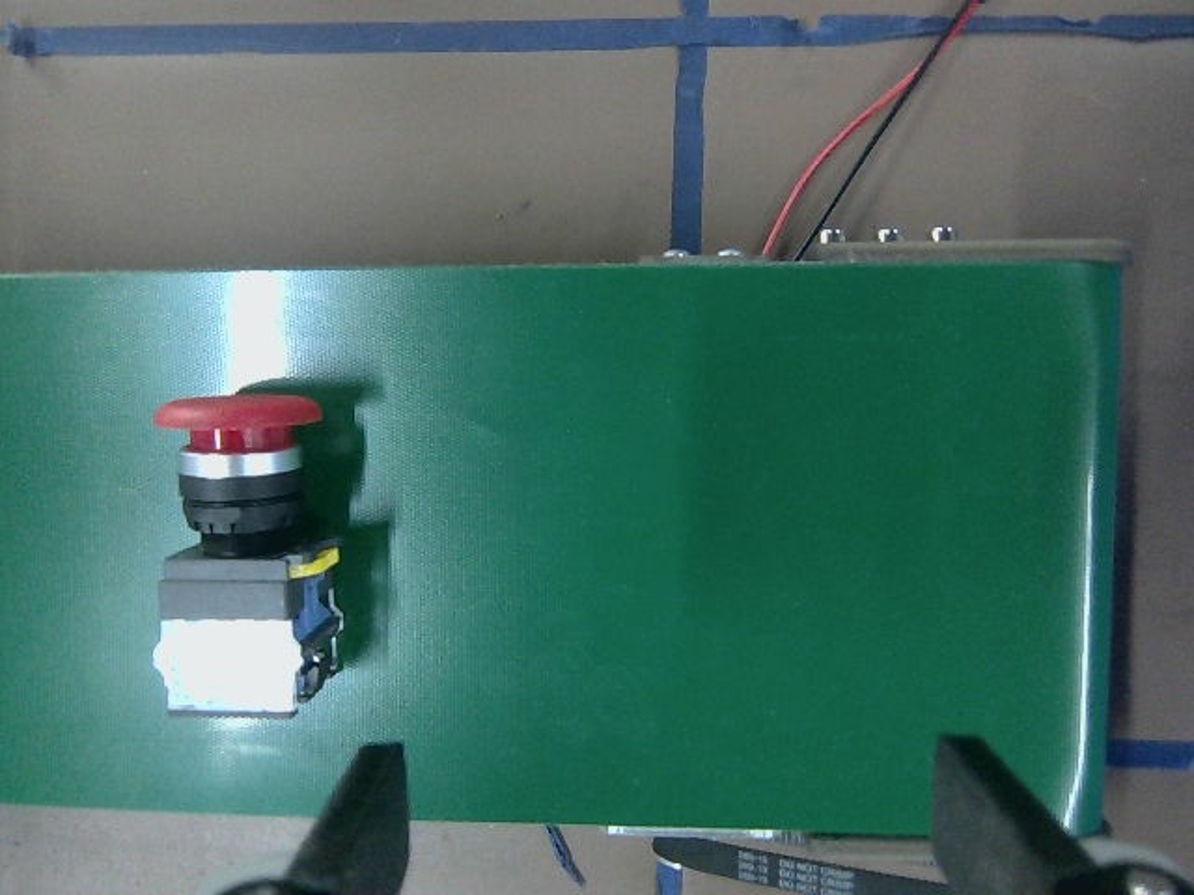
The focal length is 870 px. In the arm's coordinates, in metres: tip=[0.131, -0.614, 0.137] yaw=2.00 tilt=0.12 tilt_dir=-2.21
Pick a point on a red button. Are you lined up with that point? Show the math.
Red button: at (245, 541)
Going straight down, the gripper lands at: (664, 666)
Offset right in the picture ≈ -0.104 m
Offset up in the picture ≈ 0.038 m
Picture right, in the arm's axes = (cos(yaw), sin(yaw)) = (cos(2.00), sin(2.00)) = (-0.416, 0.909)
Picture up, in the arm's axes = (-sin(yaw), cos(yaw)) = (-0.909, -0.416)
Move = offset right × picture right + offset up × picture up = -0.104 × (-0.416, 0.909) + 0.038 × (-0.909, -0.416) = (0.009, -0.110) m
Goal = tip + move = (0.131, -0.614) + (0.009, -0.110) = (0.140, -0.724) m
Length of the move = √(0.009² + (-0.110)²) = 0.110 m
Lined up (within 0.02 m)? 0.110 ≥ 0.02, so no
